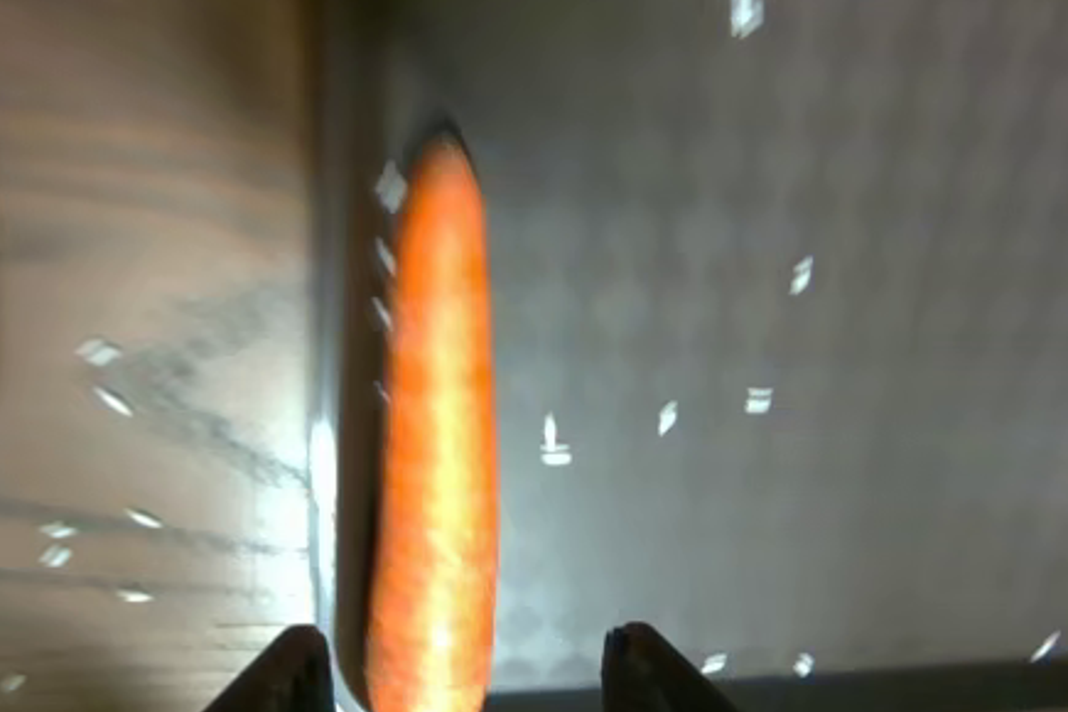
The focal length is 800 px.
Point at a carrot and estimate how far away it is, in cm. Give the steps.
Pixel: (438, 556)
Opposite edges: (386, 443), (494, 450)
Apparent size = sqrt((494 - 386)^2 + (450 - 443)^2) = 108 px
Physical size: about 2.3 cm
Depth = focal length * physical size / apparent size = 800 * 2.3 / 108 = 17.0 cm
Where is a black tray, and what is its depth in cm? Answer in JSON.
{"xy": [939, 538], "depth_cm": 22.5}
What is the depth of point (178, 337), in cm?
17.3
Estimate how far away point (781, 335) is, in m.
0.195
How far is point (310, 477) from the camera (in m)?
0.189
